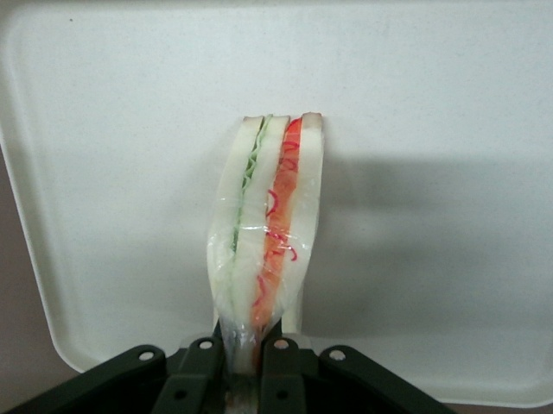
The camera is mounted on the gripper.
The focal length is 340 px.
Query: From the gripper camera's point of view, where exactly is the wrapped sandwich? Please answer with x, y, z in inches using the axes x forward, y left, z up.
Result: (5.5, 0.2, -0.4)
